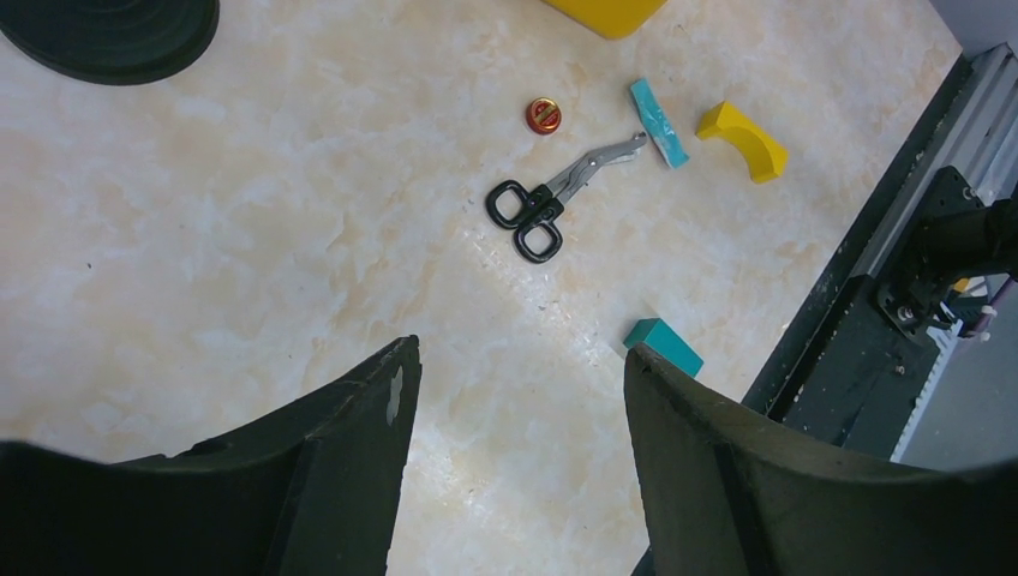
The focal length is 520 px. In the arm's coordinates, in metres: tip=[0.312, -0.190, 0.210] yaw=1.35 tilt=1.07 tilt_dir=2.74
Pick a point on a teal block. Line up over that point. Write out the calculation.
Teal block: pixel (652, 333)
Spot straight below the gripper: (420, 368)
Gap right in the image ≈ 0.159 m
Gap up in the image ≈ 0.026 m
Image right, in the arm's axes = (cos(yaw), sin(yaw)) = (cos(1.35), sin(1.35)) = (0.219, 0.976)
Image up, in the arm's axes = (-sin(yaw), cos(yaw)) = (-0.976, 0.219)
Move = gap right × image right + gap up × image up = 0.159 × (0.219, 0.976) + 0.026 × (-0.976, 0.219) = (0.009, 0.161) m
Goal = tip + move = (0.312, -0.190) + (0.009, 0.161) = (0.321, -0.029) m
Length of the move = √(0.009² + 0.161²) = 0.161 m
Already lined up (within 0.02 m)? 0.161 ≥ 0.02, so no
